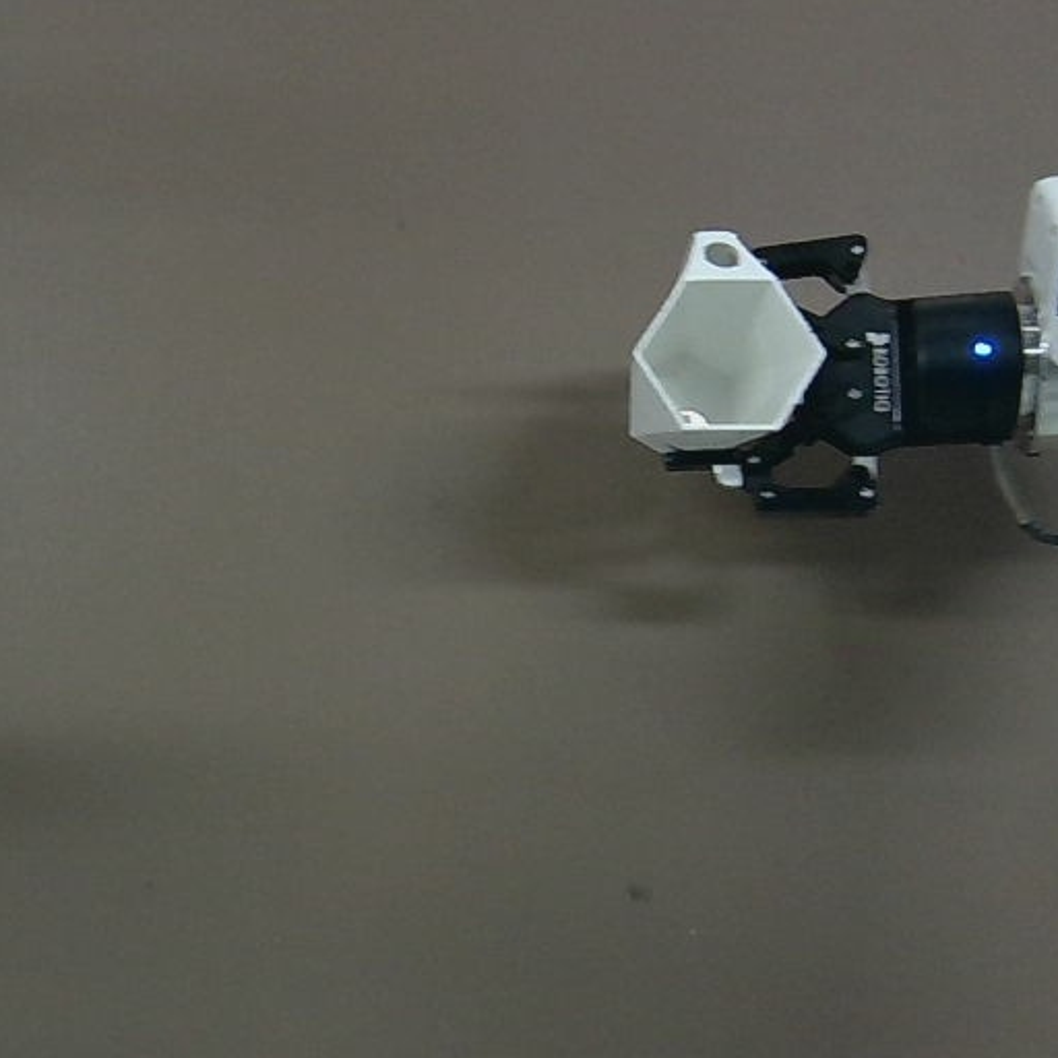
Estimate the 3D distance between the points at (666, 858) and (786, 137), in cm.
45.1
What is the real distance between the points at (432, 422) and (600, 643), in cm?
16.8
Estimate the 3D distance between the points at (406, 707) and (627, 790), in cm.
14.2
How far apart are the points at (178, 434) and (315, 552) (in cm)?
11.0
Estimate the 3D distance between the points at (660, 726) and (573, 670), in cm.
6.3
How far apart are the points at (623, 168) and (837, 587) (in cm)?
29.1
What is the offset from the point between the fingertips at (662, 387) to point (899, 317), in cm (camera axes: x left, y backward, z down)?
-11.2, 3.3, -3.1
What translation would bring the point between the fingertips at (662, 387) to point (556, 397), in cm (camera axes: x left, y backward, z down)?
4.0, -13.0, -1.1
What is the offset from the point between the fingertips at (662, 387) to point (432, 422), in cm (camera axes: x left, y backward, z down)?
11.6, -12.5, 0.4
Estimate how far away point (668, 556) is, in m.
0.852
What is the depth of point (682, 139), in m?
0.877
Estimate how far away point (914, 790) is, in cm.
84.5
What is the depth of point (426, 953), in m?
0.839
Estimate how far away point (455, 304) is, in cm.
87.0
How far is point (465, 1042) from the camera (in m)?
0.833
